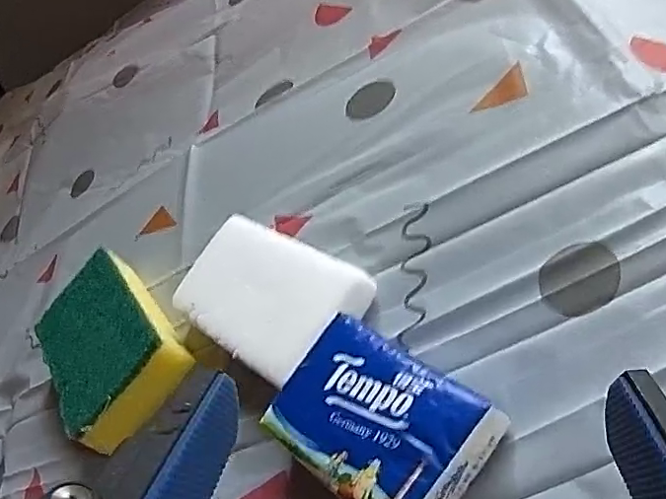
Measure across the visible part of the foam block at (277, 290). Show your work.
Actual size ~ 5.7 cm
Edge pixels: (231, 354), (310, 247)
Apparent size = sqrt((310 - 231)**2 + (354 - 247)**2) = 133 px
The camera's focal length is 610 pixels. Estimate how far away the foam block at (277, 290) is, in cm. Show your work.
Distance = focal length * actual size / apparent size = 610 * 5.7 / 133 = 26.1 cm
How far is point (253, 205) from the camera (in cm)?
32.1
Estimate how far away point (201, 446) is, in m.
0.095
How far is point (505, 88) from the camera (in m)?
0.287
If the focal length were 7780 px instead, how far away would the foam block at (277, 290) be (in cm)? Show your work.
Distance = focal length * actual size / apparent size = 7780 * 5.7 / 133 = 333.4 cm
